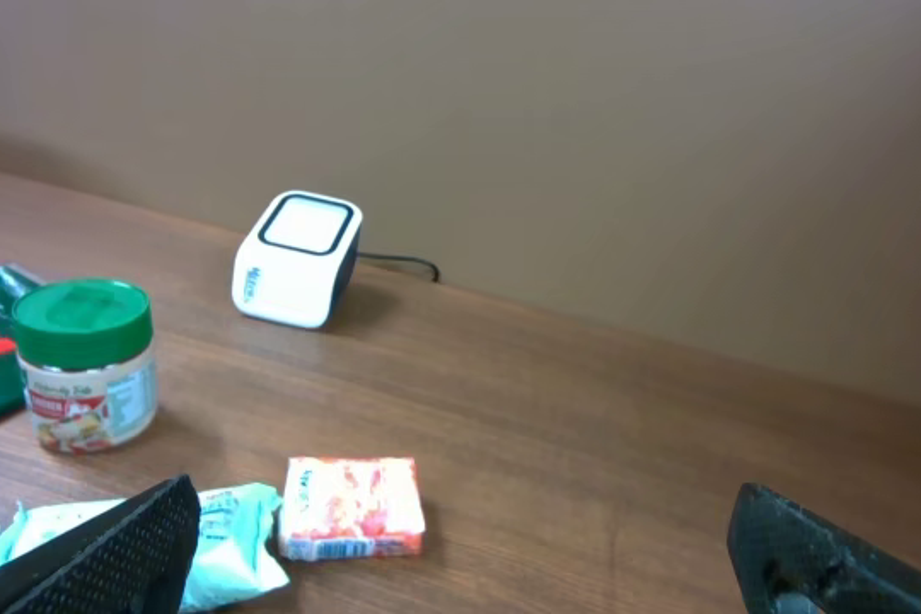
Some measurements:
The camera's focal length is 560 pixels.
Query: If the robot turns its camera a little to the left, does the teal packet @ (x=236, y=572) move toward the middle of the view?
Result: Yes.
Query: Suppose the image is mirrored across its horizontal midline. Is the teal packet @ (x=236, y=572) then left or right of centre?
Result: Left.
